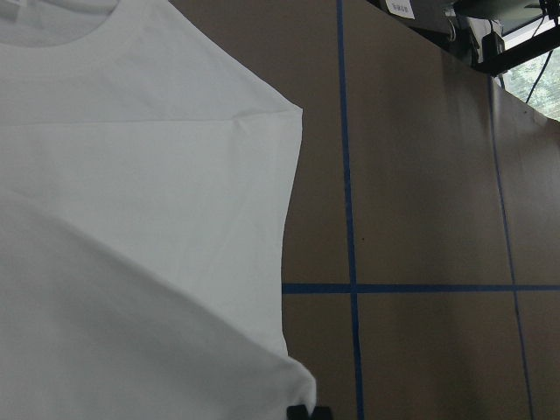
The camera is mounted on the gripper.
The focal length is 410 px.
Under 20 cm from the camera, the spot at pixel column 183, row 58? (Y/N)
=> N
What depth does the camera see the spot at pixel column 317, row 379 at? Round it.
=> 39 cm
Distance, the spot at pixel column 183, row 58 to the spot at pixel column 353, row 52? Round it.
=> 26 cm
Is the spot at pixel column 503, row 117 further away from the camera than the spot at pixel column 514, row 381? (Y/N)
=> Y
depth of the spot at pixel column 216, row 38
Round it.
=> 39 cm
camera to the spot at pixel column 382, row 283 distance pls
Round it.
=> 48 cm
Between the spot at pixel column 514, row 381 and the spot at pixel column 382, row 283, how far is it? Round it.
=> 34 cm
